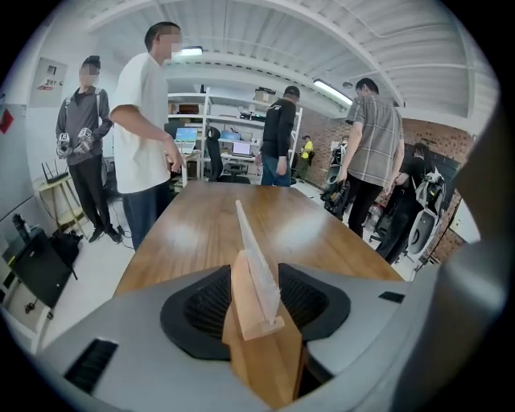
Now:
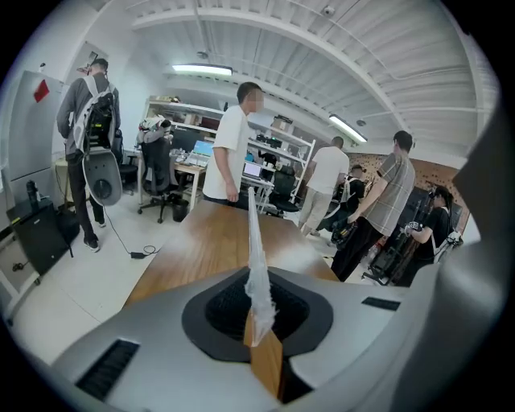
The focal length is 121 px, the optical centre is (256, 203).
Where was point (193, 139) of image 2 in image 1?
[173, 128]
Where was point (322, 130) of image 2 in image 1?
[308, 99]
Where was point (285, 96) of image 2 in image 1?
[263, 67]
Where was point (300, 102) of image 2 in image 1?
[280, 71]
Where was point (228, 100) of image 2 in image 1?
[205, 82]
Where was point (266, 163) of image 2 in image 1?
[255, 139]
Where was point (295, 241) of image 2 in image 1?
[305, 205]
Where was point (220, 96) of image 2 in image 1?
[194, 79]
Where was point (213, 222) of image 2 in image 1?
[208, 199]
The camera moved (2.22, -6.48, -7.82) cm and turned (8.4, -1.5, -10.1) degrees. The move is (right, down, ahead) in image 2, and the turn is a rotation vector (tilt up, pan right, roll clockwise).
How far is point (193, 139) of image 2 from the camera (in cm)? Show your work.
Match in image 1: (173, 128)
Lens distortion: too large to triangulate
Estimated depth ≈ 191.5 cm
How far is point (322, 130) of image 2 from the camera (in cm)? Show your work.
Match in image 1: (308, 99)
Lens distortion: too large to triangulate
Estimated depth ≈ 306.1 cm
